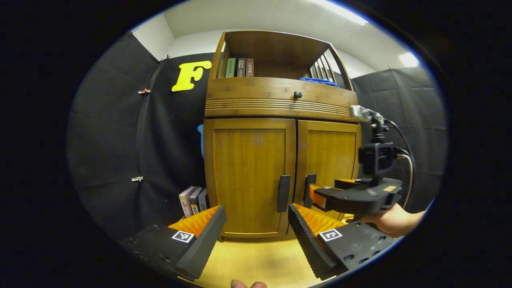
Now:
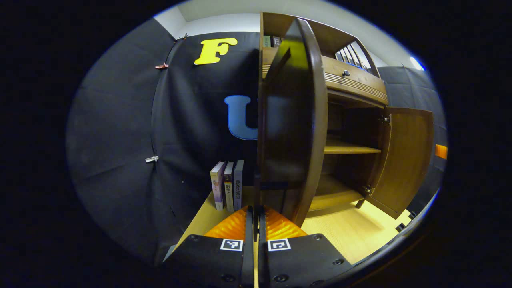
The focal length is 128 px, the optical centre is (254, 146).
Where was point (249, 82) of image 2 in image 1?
hidden
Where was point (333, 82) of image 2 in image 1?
[281, 109]
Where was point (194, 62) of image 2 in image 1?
[171, 88]
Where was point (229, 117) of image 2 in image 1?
[202, 144]
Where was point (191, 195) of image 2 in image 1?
[174, 213]
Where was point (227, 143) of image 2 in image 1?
[201, 168]
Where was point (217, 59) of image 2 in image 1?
[192, 85]
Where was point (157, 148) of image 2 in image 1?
[142, 169]
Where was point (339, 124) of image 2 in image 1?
hidden
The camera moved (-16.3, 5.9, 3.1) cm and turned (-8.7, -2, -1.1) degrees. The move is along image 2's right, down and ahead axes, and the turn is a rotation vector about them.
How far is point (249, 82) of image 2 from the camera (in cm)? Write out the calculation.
In image 1: hidden, so can't triangulate
Depth by eye ≈ 71.2 cm
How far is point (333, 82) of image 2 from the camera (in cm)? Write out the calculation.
In image 1: (281, 109)
Lens distortion: too large to triangulate
Depth by eye ≈ 31.6 cm
